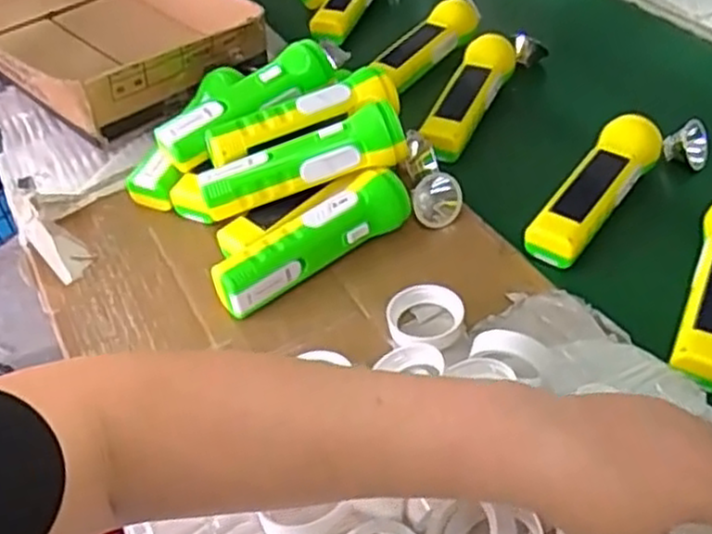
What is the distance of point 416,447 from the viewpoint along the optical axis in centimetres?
30.9

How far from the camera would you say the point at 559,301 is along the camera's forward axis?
53.0 centimetres

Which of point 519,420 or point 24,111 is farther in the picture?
point 24,111

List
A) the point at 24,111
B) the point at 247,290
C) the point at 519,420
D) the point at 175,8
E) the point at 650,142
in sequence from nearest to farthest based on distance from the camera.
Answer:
1. the point at 519,420
2. the point at 247,290
3. the point at 650,142
4. the point at 24,111
5. the point at 175,8

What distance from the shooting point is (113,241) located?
60.3cm

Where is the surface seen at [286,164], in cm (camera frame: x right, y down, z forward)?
(-5.3, -7.7, 55.9)

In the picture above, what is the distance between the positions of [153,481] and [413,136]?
1.335 ft

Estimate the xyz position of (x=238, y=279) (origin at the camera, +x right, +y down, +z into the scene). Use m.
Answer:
(-0.081, 0.009, 0.516)

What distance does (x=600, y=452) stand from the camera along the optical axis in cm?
30.8

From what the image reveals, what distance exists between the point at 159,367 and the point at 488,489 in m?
0.152

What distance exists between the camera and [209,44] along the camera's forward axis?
0.675 meters

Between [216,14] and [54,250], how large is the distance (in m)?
0.330

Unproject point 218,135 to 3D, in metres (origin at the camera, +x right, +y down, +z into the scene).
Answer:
(-0.105, -0.100, 0.569)

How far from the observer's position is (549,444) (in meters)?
0.307

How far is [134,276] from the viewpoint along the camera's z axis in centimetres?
57.7

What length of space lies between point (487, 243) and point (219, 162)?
8.55 inches

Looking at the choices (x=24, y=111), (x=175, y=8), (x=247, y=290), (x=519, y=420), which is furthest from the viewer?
(x=175, y=8)

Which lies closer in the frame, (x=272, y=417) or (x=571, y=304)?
(x=272, y=417)

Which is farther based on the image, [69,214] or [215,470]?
[69,214]

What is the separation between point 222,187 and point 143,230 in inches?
3.85

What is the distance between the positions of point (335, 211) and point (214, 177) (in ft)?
0.318

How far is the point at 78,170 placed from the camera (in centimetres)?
66.4

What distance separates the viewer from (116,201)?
2.075ft
